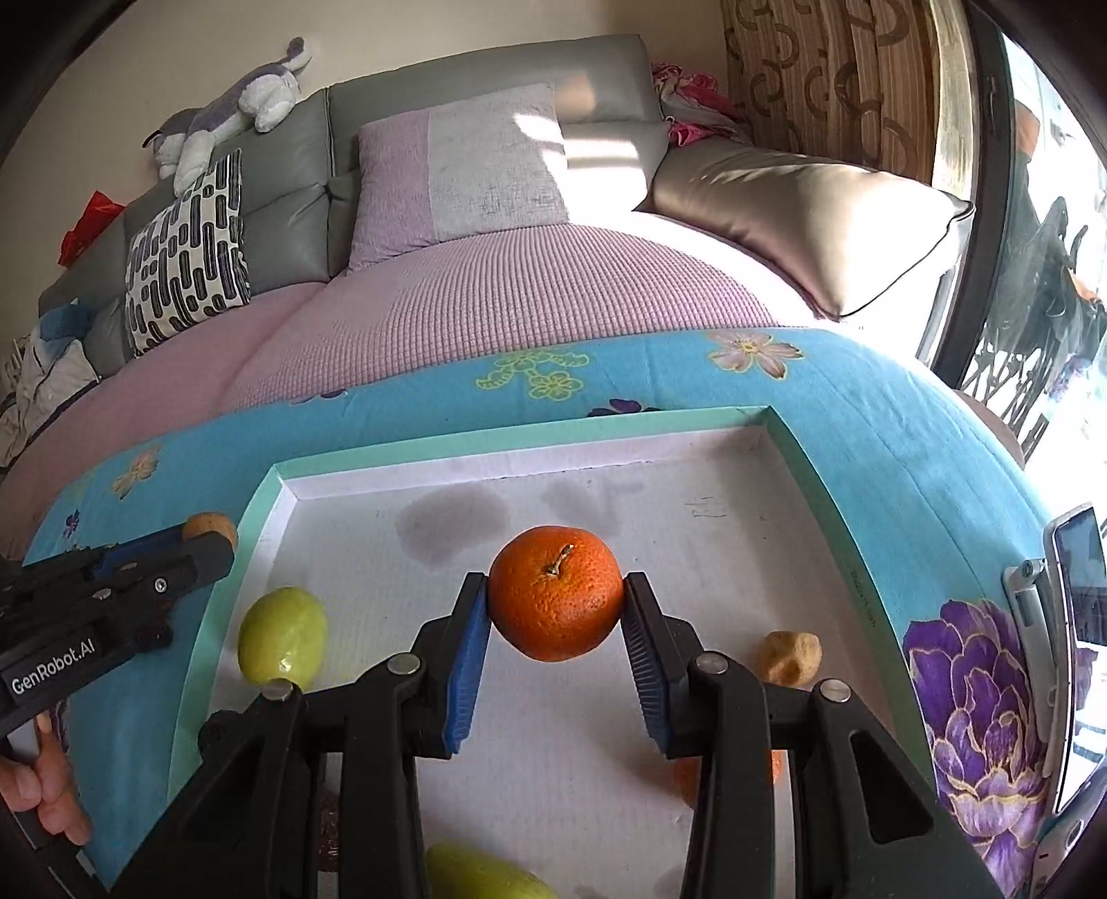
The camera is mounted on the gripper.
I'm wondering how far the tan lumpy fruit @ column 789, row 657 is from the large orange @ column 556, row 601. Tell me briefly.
Best guess: 92mm.
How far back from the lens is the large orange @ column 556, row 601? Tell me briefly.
It's about 103mm away.
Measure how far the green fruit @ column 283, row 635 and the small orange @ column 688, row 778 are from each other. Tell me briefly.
Around 155mm.
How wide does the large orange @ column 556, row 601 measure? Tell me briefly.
Around 36mm across.
